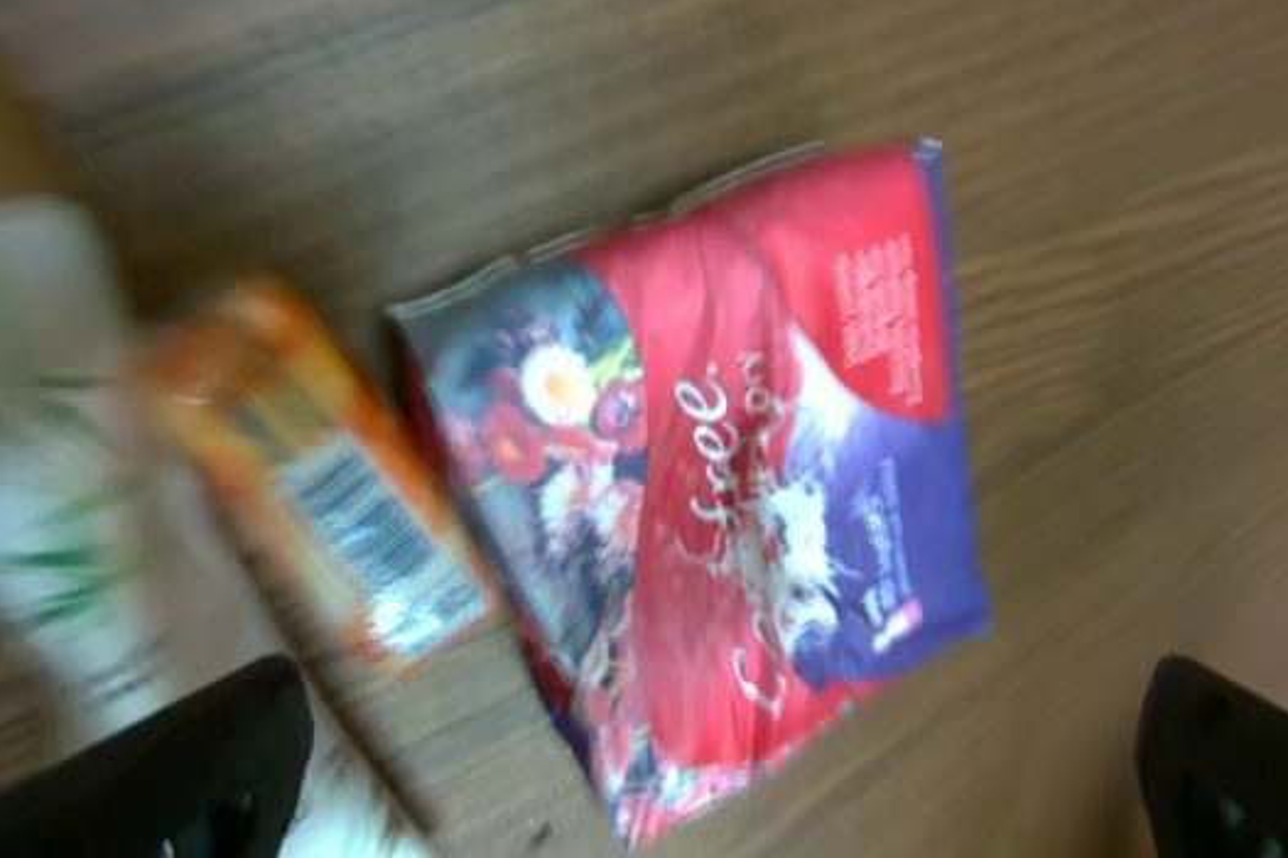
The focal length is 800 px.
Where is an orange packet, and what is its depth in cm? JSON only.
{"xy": [278, 417], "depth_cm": 12.2}
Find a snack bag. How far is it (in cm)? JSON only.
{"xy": [688, 383], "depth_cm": 14.9}
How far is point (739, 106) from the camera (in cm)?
19.7
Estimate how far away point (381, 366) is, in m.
0.17
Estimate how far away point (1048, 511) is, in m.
0.29
